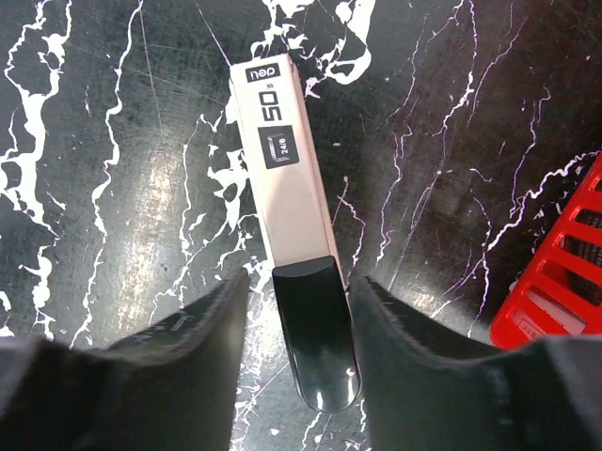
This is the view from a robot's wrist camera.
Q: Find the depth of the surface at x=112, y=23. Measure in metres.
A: approx. 0.165 m
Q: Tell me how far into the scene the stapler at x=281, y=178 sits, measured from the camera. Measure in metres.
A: approx. 0.141 m
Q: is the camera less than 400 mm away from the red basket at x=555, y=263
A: yes
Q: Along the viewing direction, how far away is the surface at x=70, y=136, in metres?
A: approx. 0.176 m
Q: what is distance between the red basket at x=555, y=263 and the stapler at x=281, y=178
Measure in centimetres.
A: approx. 13.4 cm
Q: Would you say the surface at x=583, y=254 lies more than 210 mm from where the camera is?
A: no
